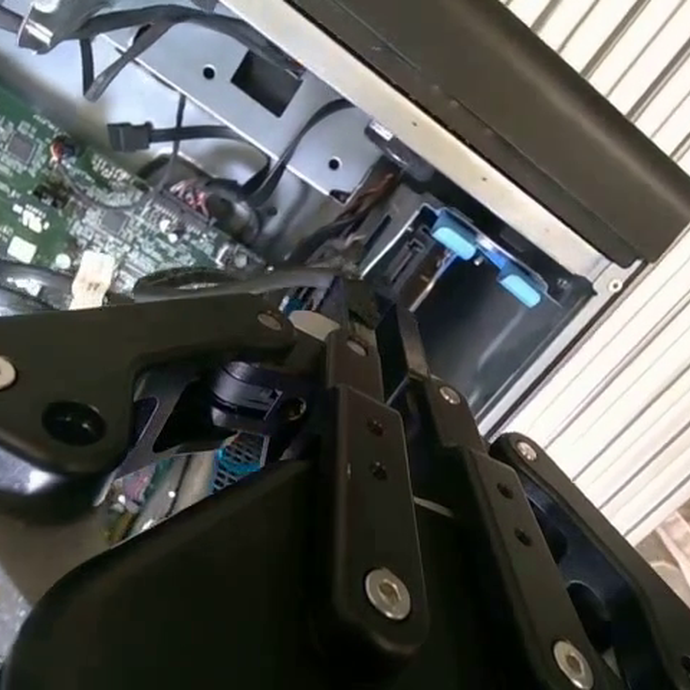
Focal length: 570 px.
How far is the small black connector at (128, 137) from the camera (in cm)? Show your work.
Actual span ≈ 2.0 cm
Endpoints: (108, 137), (151, 137)
Span in pixels = 151 - 108 = 43 px
Depth = focal length * actual span / span in pixels = 570 * 2.0 / 43 = 26.5 cm
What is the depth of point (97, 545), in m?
0.066
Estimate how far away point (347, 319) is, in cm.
13.1
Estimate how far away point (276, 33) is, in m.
0.160
